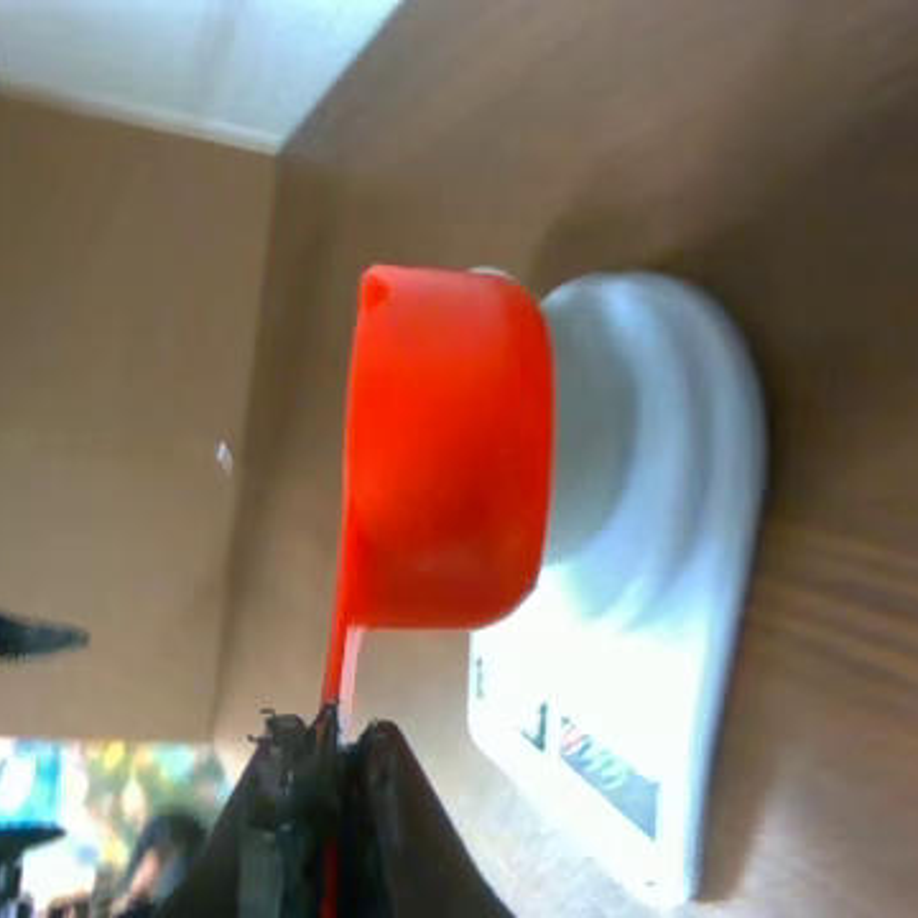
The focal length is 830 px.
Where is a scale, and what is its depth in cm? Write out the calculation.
Location: (603, 664)
Edges: (573, 835), (663, 278)
Apparent span = √((663 − 573)² + (835 − 278)²) = 564 px
Actual span ≈ 22.2 cm
Distance from the camera = focal length × actual span ÷ apparent span = 830 × 22.2 ÷ 564 = 32.7 cm
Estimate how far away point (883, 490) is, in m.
0.239
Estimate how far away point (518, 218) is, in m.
0.463
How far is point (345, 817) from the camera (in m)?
0.072
